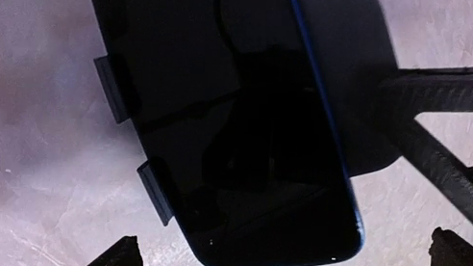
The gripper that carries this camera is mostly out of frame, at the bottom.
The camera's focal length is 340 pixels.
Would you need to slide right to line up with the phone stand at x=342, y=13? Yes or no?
Yes.
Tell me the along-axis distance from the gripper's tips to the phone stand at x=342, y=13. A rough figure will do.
4cm in the pointing direction.
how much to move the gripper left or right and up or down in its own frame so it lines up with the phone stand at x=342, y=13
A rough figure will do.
It's 2cm right and 6cm up in the gripper's frame.
